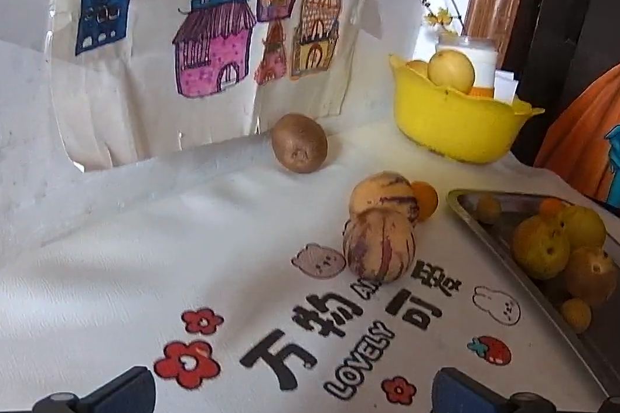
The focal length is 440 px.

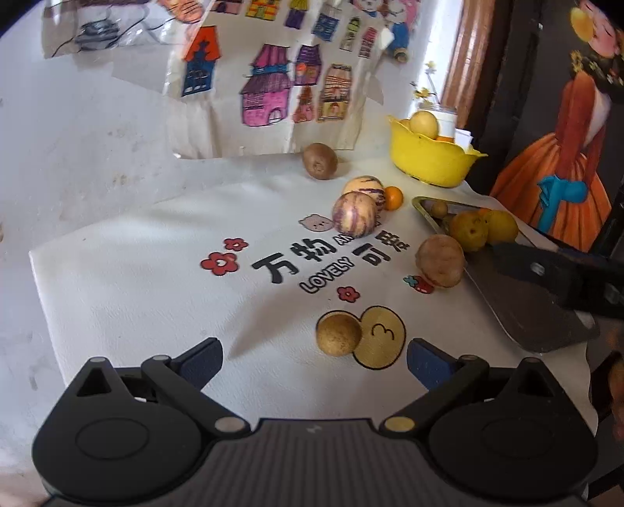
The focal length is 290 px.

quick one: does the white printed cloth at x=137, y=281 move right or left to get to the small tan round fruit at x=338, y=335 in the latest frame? right
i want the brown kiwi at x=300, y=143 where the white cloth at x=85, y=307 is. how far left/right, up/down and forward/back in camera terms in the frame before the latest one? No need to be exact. 12 centimeters to the left, 13 centimeters down, 16 centimeters back
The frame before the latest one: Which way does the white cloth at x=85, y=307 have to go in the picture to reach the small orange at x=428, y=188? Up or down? up
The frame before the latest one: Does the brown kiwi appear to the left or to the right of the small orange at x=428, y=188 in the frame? left
